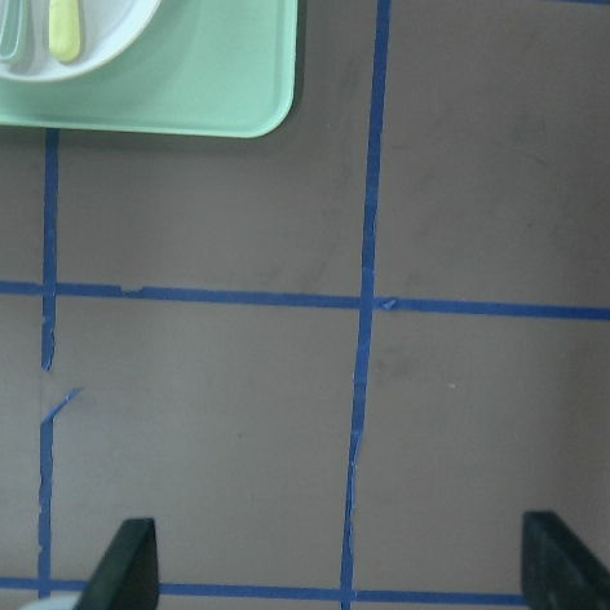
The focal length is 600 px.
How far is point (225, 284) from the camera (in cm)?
46.0
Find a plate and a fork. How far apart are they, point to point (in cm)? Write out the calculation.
Plate: at (114, 25), depth ≈ 43.5 cm
Fork: at (65, 32), depth ≈ 42.9 cm
Difference in the image plane ≈ 3.4 cm
Depth difference = 43.5 - 42.9 = 0.6 cm
Total distance = sqrt(difference in the image plane^2 + depth difference^2) = sqrt(3.4^2 + 0.6^2) = 3.5 cm
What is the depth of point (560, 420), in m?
0.48
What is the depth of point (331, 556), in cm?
48.9
